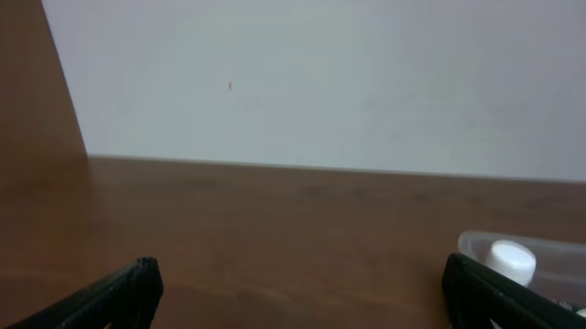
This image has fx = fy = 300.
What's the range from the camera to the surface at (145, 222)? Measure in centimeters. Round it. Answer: Roughly 45 cm
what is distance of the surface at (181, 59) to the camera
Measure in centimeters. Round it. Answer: Roughly 58 cm
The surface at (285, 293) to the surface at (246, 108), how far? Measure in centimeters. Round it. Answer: Roughly 39 cm
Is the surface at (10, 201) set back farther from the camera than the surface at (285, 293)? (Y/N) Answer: Y
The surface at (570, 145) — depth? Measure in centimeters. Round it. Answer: Roughly 57 cm
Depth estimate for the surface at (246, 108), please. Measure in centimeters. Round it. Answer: Roughly 61 cm
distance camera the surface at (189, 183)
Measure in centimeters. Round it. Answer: Roughly 56 cm
